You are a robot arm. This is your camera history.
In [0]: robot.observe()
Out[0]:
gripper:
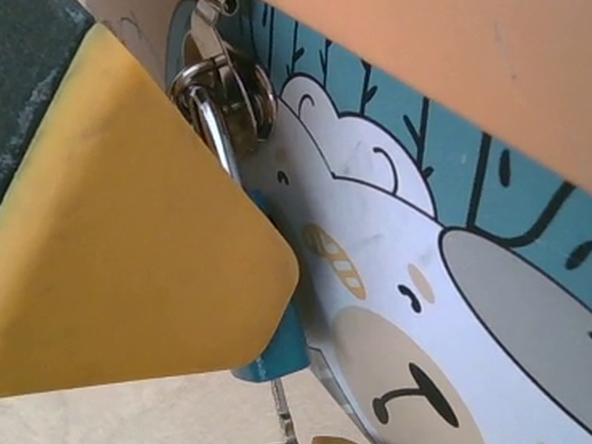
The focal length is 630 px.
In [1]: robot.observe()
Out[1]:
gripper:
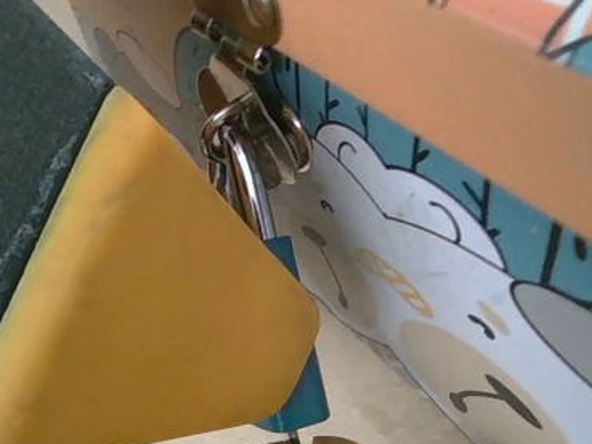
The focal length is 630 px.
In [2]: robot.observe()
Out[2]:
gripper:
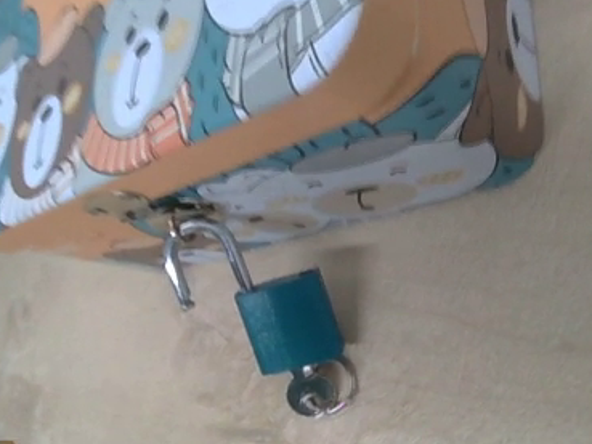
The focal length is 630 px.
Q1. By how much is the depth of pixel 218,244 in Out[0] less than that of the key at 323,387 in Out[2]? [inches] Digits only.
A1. 4.4

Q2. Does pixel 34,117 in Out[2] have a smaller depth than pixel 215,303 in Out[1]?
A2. nope

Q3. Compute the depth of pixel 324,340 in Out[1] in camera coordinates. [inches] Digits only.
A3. 6.4

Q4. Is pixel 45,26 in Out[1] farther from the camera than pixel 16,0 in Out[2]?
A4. nope

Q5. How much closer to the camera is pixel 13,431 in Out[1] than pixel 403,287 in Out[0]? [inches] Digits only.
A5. 0.8

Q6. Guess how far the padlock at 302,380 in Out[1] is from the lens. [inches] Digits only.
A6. 3.2

